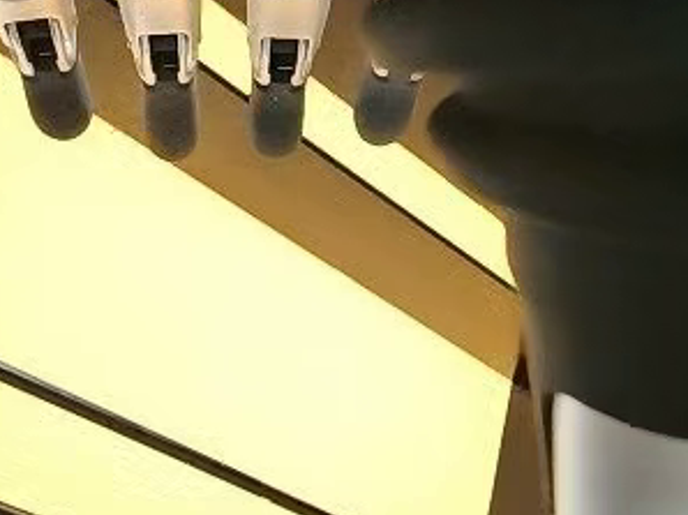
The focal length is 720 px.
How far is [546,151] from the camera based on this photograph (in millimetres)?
61

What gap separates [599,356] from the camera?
0.07 meters

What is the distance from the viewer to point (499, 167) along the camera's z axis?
64 mm

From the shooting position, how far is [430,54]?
2.49 inches

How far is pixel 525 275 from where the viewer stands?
7.1 centimetres

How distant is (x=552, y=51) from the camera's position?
57 mm

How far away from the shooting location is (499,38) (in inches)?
2.30

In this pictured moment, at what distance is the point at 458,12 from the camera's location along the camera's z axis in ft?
0.20

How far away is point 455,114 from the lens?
66 mm
